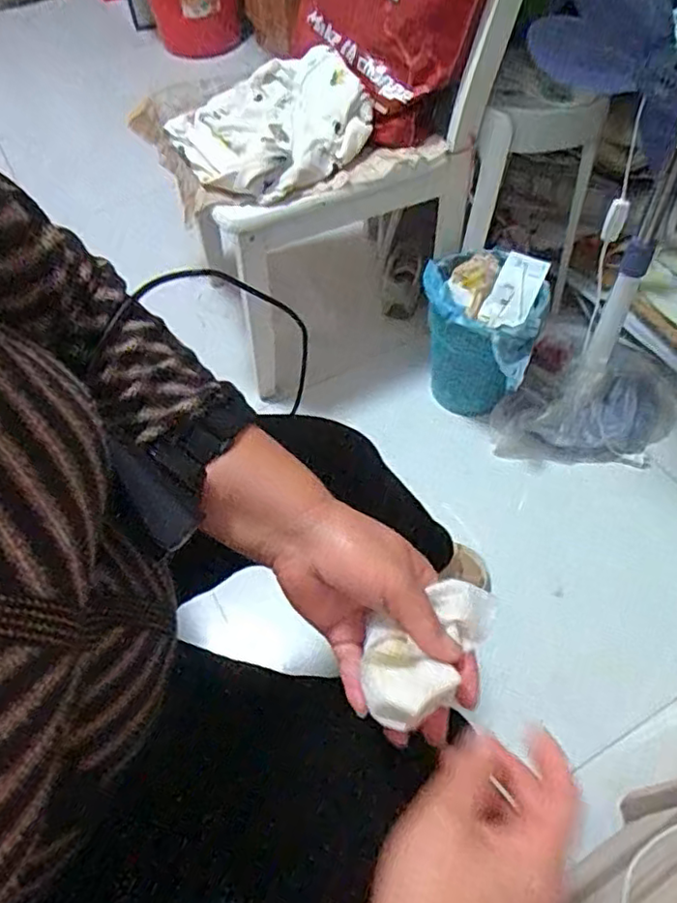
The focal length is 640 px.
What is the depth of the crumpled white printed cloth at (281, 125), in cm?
97.0
